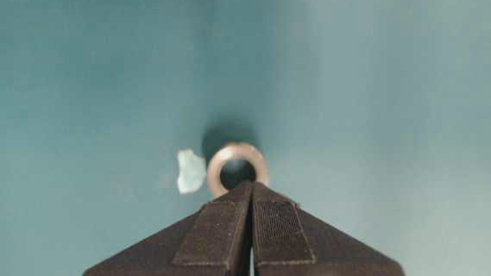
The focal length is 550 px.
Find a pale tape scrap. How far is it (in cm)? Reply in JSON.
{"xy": [188, 171], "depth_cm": 20.6}
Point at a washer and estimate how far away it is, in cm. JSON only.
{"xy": [237, 148], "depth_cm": 18.6}
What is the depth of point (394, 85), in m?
0.21
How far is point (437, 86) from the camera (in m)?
0.21
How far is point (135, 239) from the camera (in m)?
0.21
